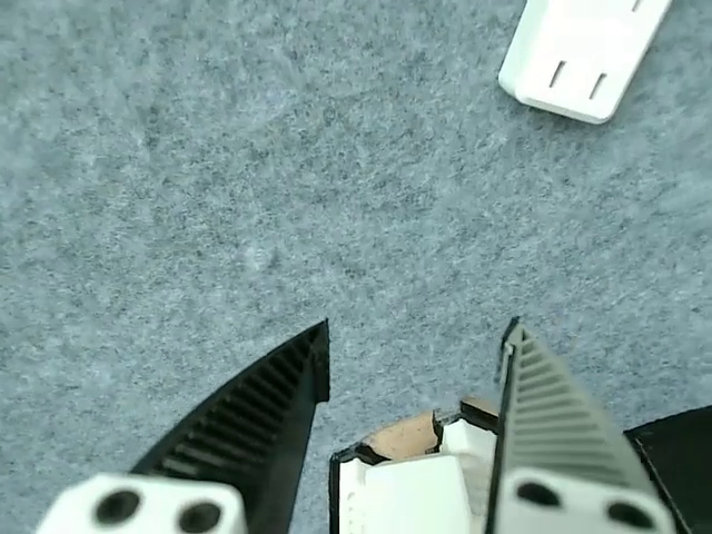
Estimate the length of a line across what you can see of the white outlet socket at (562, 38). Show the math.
Real size ≈ 3.3 cm
Endpoints: (519, 22), (636, 68)
Size in pixels = √((636 - 519)² + (68 - 22)²) = 126 px
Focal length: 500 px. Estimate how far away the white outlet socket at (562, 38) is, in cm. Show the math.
Distance = focal length · real size / size in pixels = 500 · 3.3 / 126 = 13.1 cm
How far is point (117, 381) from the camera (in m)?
0.22
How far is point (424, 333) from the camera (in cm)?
20.3
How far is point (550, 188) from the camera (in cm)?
17.0
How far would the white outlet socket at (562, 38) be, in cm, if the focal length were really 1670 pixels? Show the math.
Distance = focal length · real size / size in pixels = 1670 · 3.3 / 126 = 43.7 cm
